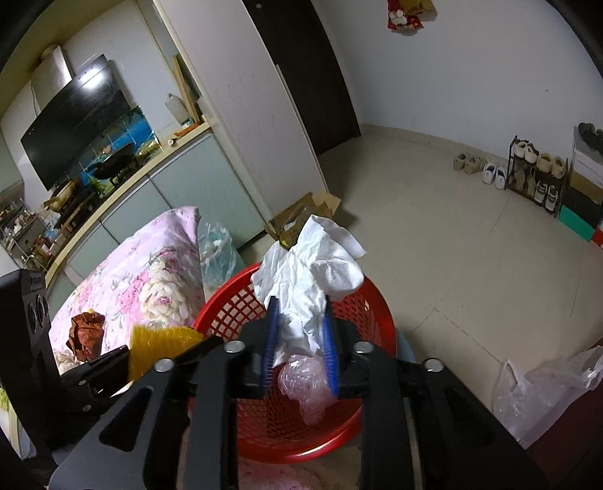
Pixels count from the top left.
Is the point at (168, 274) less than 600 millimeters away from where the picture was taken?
Yes.
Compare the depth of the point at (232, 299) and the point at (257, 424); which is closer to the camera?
The point at (257, 424).
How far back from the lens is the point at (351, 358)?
74 millimeters.
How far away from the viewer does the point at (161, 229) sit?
429 millimeters.
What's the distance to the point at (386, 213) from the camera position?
1197 millimeters.
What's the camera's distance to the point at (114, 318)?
266 millimeters.
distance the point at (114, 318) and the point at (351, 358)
371 millimeters.
